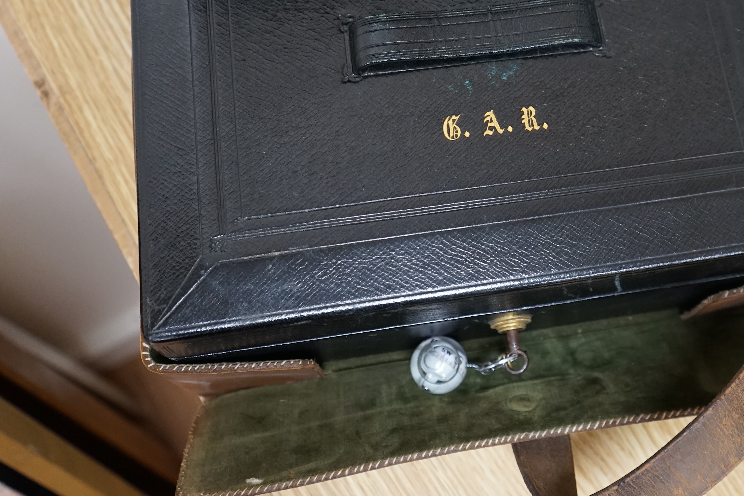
The leather handle recess at pixel (469, 35), length end to end? In centimeters, please. Return JSON. -> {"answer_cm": 11}
How far into the scene is the box lid at pixel (465, 85), counting from the camera? In centimeters, please. Return JSON. -> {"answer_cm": 51}
